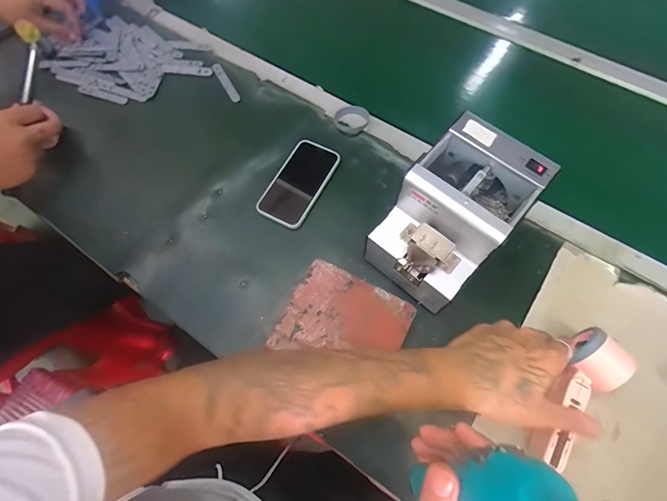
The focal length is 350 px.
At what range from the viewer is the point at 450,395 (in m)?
0.317

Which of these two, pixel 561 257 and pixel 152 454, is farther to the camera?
pixel 561 257

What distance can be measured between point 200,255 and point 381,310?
271 mm

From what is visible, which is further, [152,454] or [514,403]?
[514,403]

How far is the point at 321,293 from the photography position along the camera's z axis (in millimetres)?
442

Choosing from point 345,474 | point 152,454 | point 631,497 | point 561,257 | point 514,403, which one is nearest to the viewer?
point 152,454

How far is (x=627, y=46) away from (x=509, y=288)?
4.521 feet

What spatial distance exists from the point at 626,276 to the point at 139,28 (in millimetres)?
875

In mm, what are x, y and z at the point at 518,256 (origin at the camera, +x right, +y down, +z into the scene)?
(257, 9, 494)

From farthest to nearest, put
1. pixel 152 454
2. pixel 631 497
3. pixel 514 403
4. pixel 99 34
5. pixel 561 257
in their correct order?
pixel 99 34 → pixel 561 257 → pixel 631 497 → pixel 514 403 → pixel 152 454

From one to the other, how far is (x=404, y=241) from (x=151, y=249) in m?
0.360

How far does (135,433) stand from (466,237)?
36.4 centimetres

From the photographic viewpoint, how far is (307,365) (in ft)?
1.094

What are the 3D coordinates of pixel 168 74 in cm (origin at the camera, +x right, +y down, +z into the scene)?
(-27.9, -29.6, 59.9)

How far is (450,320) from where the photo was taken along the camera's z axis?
18.17 inches

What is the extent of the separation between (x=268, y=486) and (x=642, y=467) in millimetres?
480

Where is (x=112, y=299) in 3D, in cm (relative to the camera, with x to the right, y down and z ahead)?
(-44.9, 9.9, 72.3)

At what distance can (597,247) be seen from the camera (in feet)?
1.636

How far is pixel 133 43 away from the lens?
63.4 centimetres

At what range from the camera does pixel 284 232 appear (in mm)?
520

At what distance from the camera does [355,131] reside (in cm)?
57.7

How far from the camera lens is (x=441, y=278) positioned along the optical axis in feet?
1.353
